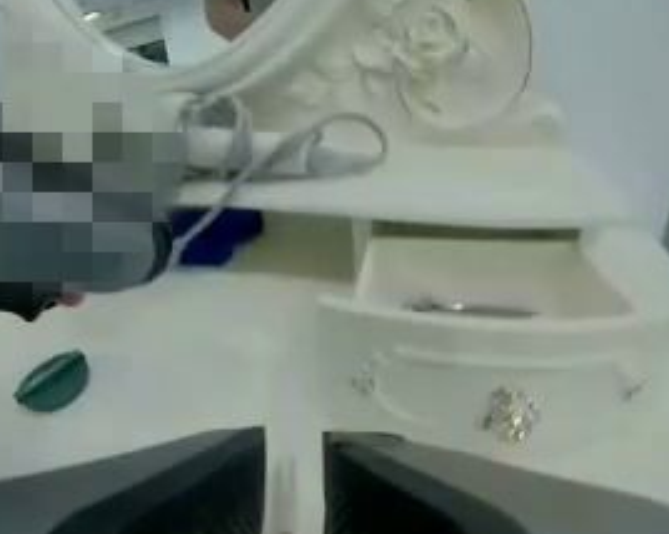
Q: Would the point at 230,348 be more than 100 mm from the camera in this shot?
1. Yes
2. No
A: 1
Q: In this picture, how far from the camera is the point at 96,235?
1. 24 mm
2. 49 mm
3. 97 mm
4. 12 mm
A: 3
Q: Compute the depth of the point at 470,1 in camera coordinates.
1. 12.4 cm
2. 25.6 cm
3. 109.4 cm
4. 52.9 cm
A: 2
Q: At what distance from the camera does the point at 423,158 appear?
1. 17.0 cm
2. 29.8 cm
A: 2
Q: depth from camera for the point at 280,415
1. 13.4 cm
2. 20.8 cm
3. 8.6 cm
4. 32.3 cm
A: 2
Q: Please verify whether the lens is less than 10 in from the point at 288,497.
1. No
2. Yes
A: 2
